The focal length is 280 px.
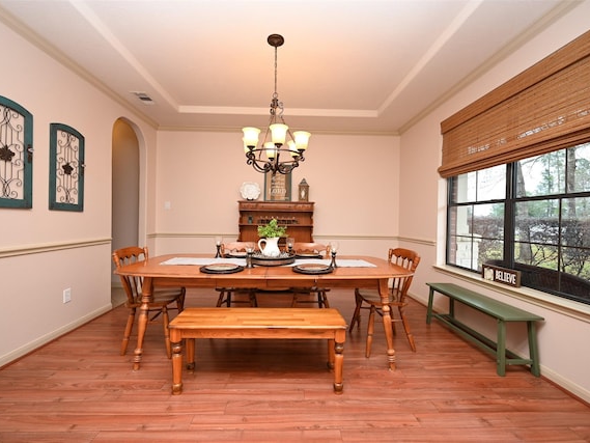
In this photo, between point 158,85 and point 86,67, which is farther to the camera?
point 158,85

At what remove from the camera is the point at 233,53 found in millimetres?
2685

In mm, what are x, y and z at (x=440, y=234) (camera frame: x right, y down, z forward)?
(1782, 166, 3484)

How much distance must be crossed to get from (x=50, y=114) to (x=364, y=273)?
3030 mm

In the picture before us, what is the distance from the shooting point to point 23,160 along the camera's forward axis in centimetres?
224

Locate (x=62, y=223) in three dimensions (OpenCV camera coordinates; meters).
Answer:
(-2.21, 0.02, 2.69)

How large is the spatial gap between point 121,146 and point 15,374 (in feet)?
11.2

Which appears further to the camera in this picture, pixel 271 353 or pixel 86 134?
pixel 86 134

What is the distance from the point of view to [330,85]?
10.9ft

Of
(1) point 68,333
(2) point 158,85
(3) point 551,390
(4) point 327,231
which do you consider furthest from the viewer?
(4) point 327,231

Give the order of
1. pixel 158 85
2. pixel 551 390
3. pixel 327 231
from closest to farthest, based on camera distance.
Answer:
pixel 551 390 < pixel 158 85 < pixel 327 231

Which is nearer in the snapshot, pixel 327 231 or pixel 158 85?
pixel 158 85

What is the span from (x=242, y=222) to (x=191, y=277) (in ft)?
7.98

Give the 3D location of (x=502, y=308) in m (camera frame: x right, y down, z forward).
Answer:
(1.62, 0.68, 2.23)

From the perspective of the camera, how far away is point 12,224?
2.17m

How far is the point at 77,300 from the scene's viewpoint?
2.86 metres

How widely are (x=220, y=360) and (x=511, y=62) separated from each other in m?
3.45

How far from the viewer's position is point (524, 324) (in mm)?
2199

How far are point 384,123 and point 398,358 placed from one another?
336cm

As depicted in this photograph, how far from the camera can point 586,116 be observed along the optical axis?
178cm

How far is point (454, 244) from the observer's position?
337 centimetres

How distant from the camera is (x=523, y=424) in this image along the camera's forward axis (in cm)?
161

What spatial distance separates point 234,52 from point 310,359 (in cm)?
282
